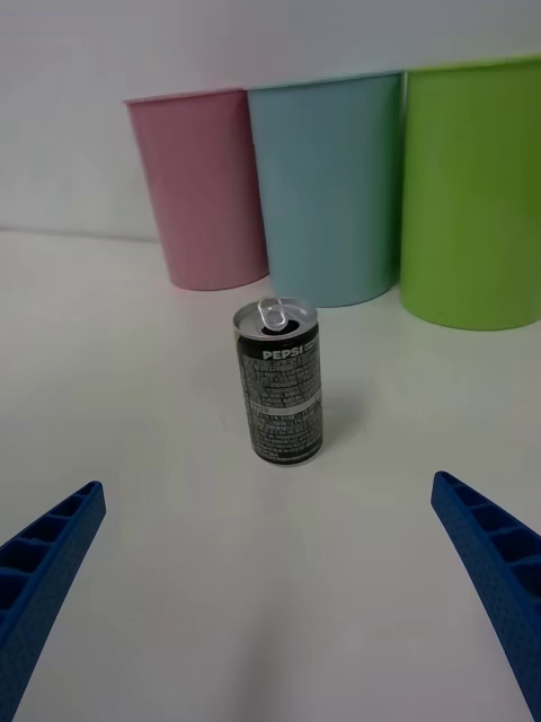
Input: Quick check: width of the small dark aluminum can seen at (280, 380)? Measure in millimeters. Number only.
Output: 50
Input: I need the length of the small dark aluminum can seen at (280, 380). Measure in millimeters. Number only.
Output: 113
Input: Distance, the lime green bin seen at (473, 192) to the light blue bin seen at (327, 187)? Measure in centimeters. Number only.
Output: 13.5
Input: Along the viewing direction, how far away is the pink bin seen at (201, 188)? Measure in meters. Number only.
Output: 0.509
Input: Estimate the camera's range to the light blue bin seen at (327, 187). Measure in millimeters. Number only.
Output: 433
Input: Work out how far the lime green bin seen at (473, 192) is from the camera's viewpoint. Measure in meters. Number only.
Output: 0.367
